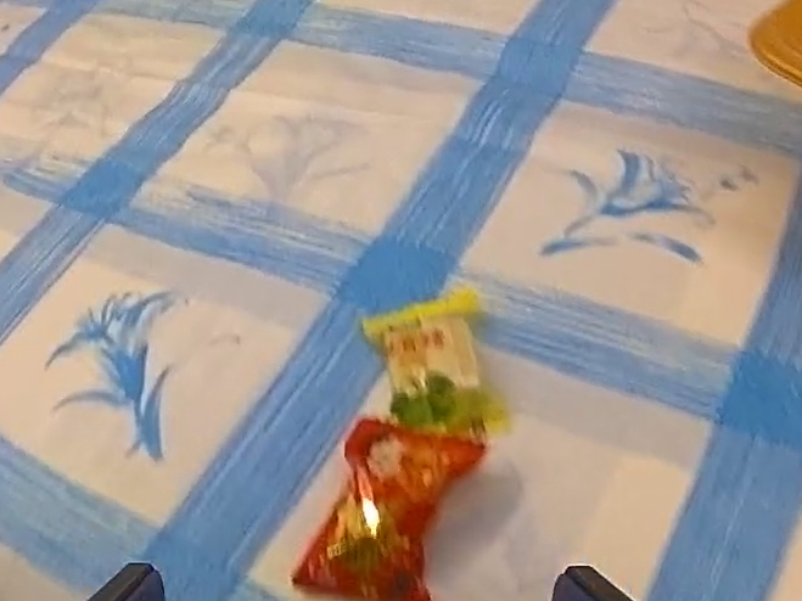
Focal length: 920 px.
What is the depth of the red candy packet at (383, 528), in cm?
22.0
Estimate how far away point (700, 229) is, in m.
0.258
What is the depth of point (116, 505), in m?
0.238
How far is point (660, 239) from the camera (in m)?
0.259
